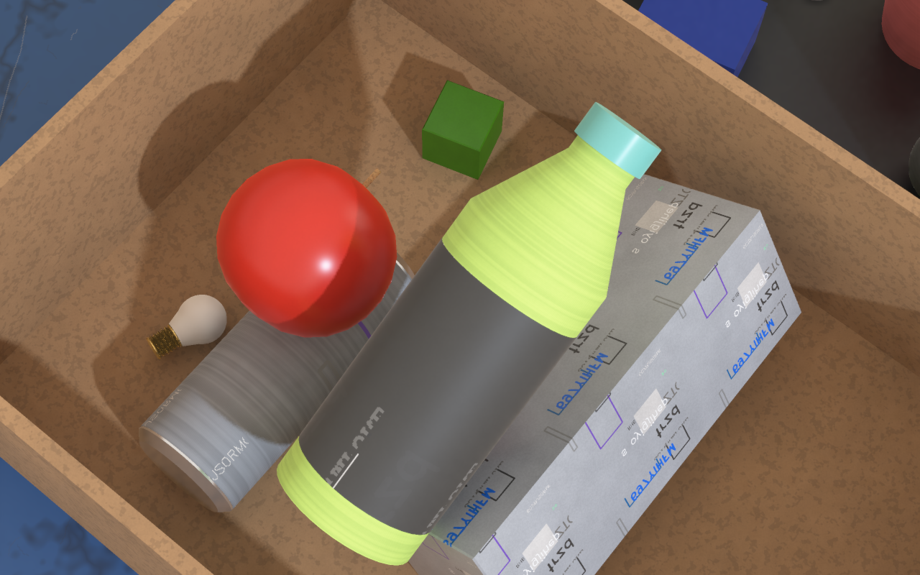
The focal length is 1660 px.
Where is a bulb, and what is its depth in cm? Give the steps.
Location: (191, 325)
Edges: (153, 351), (222, 305)
Apparent span = sqrt((222 - 153)**2 + (351 - 305)**2) = 83 px
Real span ~ 3.7 cm
Depth = focal length * real span / apparent span = 1660 * 3.7 / 83 = 74.0 cm
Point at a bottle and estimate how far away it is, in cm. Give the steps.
Location: (466, 346)
Edges: (327, 533), (629, 125)
Apparent span = sqrt((629 - 327)**2 + (533 - 125)**2) = 508 px
Real span ~ 18.5 cm
Depth = focal length * real span / apparent span = 1660 * 18.5 / 508 = 60.5 cm
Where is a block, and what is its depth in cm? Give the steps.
Location: (462, 129)
Edges: (447, 167), (476, 91)
Apparent span = sqrt((476 - 447)**2 + (167 - 91)**2) = 81 px
Real span ~ 4.0 cm
Depth = focal length * real span / apparent span = 1660 * 4.0 / 81 = 82.0 cm
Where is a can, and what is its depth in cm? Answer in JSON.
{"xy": [251, 402], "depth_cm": 69.8}
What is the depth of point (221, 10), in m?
0.725
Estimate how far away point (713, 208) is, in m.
0.702
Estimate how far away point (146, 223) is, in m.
0.788
